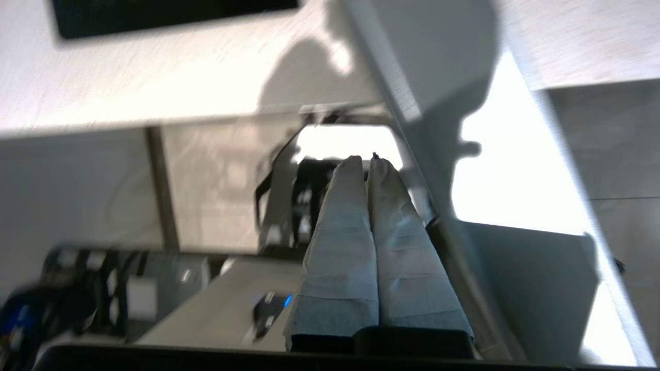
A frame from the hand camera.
Of the two, point (32, 58) and point (309, 85), the one nearest the camera is point (309, 85).
Of the two, point (68, 60) and point (362, 90), the one nearest the camera is point (362, 90).
Point (32, 58) and point (362, 90) sit about 42.0 centimeters from each other.
The 3D distance between point (309, 85) and point (131, 78) comes to 22.1 centimeters.
The z-distance from the camera to point (240, 45) is 36.6 centimeters.
The camera is separated from point (131, 78) by 39.8 centimeters.
